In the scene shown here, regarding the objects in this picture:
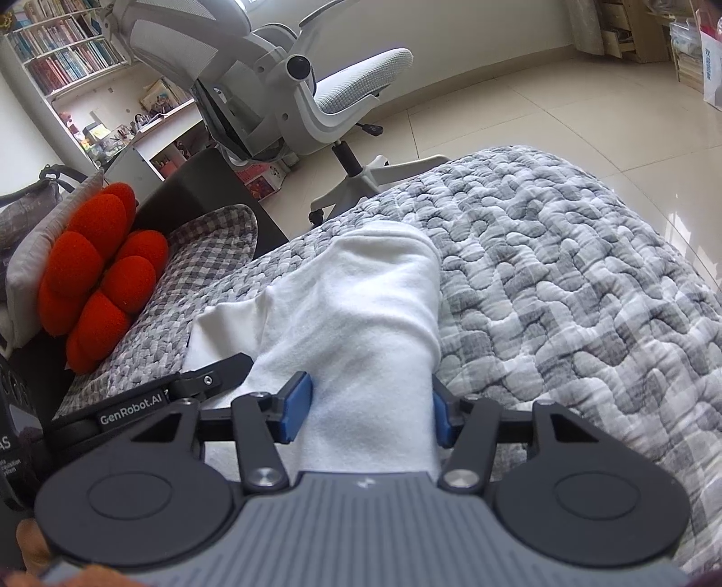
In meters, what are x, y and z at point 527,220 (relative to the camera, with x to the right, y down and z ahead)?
(0.112, -0.055, 0.205)

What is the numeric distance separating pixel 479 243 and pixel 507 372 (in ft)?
0.327

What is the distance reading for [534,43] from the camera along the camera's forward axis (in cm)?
136.4

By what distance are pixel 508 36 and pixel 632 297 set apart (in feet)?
6.914

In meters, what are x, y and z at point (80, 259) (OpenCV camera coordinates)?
(-0.524, -0.075, 0.457)

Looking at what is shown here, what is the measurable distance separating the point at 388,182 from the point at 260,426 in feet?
3.487

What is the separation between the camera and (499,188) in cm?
24.1

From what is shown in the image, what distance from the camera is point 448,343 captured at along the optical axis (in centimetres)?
17.5

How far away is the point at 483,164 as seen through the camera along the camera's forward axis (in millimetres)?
282

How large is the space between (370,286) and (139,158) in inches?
51.23

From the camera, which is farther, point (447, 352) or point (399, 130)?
point (399, 130)

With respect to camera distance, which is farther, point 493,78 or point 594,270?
point 493,78

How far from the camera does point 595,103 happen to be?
3.145 ft

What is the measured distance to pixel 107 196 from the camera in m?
0.513

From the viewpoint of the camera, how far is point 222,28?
47.1 cm

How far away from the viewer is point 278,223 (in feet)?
5.013

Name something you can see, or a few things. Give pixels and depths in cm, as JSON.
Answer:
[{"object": "white garment", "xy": [361, 307], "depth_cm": 14.0}, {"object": "chair", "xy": [293, 86], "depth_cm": 56.6}, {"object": "red cushion", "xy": [95, 273], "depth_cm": 50.6}]
